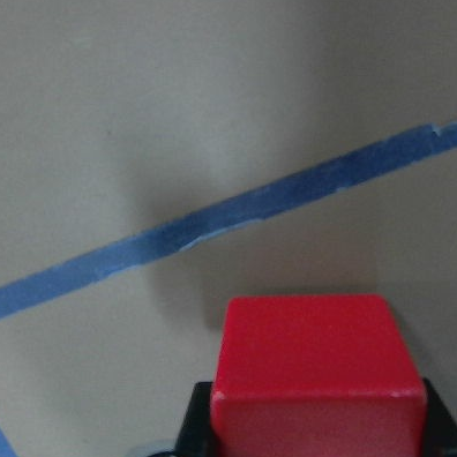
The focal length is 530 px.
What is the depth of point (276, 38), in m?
0.151
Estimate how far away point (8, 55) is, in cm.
15.4
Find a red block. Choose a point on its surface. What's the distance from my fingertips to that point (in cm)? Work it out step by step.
Where the fingertips would meet: pixel (309, 408), depth ≈ 16.0 cm
Red block: pixel (320, 402), depth ≈ 12.2 cm
Forward = object depth − fingertip depth = 12.2 − 16.0 = -3.8 cm
Right of the fingertips ≈ 0.0 cm
Down from the fingertips ≈ -1.5 cm
Straight-line distance = √(forward² + right² + down²) = √((-3.8)² + 0.0² + (-1.5)²) = 4.1 cm
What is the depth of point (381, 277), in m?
0.173
